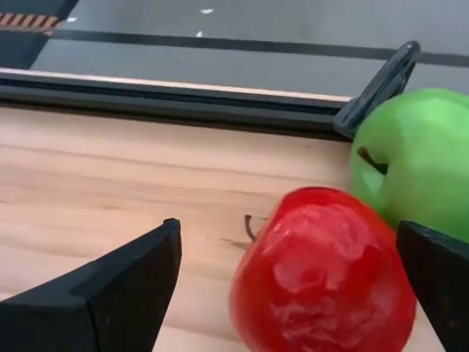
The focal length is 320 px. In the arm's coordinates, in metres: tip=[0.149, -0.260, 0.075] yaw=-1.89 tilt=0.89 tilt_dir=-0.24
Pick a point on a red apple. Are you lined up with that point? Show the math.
Red apple: pixel (320, 269)
Where the gripper would land if lowered vertically: (295, 233)
Error right in the image ≈ 0.009 m
Error up in the image ≈ -0.013 m
Image right, in the arm's axes = (cos(yaw), sin(yaw)) = (cos(-1.89), sin(-1.89)) = (-0.314, -0.949)
Image up, in the arm's axes = (-sin(yaw), cos(yaw)) = (0.949, -0.314)
Move = error right × image right + error up × image up = 0.009 × (-0.314, -0.949) + (-0.013) × (0.949, -0.314) = (-0.015, -0.004) m
Target = tip + move = (0.149, -0.260) + (-0.015, -0.004) = (0.134, -0.264) m
Length of the move = √((-0.015)² + (-0.004)²) = 0.016 m
Lined up (within 0.02 m)? 0.016 < 0.02, so yes
